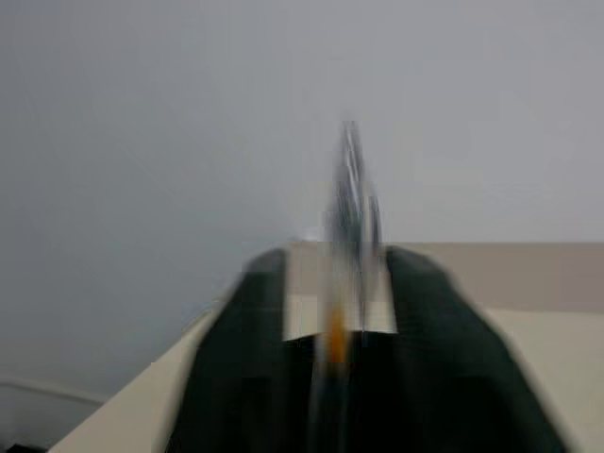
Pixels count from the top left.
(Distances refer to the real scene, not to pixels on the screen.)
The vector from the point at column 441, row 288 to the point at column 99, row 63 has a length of 859 mm.
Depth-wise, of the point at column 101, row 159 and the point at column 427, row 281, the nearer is the point at column 427, row 281.
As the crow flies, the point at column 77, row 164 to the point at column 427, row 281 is 869 mm.
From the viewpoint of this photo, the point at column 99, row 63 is 734 mm away.
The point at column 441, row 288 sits 77 mm from the camera.
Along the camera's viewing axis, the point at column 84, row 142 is 764 mm out.
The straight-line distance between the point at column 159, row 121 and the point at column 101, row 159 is 156 mm.
